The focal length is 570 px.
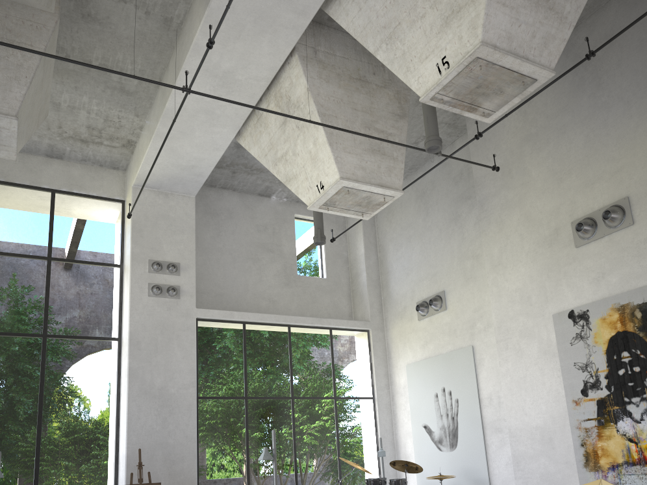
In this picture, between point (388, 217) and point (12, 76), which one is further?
point (388, 217)

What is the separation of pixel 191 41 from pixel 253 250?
6.42 m

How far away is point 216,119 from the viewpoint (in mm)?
10811

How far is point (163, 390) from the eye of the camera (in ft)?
37.7

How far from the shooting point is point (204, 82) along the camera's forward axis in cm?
984

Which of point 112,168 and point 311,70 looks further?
point 112,168

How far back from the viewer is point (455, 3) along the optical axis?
6.81 metres

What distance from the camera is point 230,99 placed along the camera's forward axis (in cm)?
1028

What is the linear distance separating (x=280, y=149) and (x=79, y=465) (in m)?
18.9

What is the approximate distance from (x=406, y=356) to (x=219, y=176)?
20.8 feet

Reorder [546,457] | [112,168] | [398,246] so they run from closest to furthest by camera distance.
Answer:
[546,457] → [112,168] → [398,246]

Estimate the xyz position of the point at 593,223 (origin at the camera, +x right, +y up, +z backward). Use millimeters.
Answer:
(4293, 291, -9183)

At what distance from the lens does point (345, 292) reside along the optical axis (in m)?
15.5

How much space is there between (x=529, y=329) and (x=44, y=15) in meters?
8.75

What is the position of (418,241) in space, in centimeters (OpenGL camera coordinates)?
(232, 0, -1403)

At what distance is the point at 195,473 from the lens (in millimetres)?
11167

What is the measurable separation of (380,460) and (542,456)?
492 centimetres

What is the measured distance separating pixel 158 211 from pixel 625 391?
32.3 ft

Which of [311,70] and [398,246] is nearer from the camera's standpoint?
[311,70]

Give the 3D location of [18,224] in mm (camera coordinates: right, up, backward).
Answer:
(-30223, 1660, -57522)

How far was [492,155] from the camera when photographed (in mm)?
11594

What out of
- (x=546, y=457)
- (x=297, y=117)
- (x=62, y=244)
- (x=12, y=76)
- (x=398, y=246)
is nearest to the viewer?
(x=12, y=76)

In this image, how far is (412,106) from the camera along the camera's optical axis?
39.7 feet
